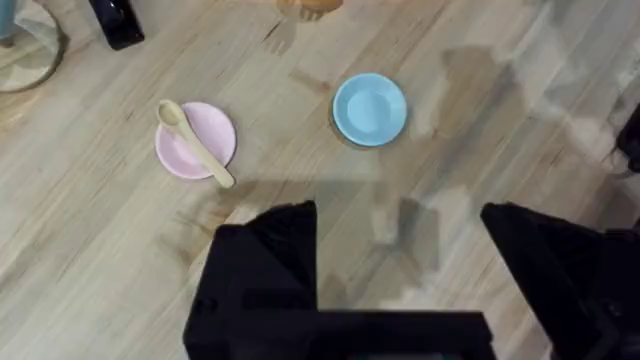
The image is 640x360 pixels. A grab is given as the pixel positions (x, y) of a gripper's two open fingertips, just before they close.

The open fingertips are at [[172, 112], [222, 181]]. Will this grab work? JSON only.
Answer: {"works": false, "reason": "too_narrow"}

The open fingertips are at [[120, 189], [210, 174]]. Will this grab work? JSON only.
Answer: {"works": false, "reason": "finger_hits_object"}

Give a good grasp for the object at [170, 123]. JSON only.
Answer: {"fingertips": [[170, 177], [228, 111]]}

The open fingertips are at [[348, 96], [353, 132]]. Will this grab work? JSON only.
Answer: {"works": false, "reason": "too_narrow"}

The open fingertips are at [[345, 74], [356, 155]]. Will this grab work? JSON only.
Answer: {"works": true}

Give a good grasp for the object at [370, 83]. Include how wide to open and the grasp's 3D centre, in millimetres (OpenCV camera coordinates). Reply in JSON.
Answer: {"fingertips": [[334, 87], [401, 136]], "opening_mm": 90, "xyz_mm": [55, -78, 394]}

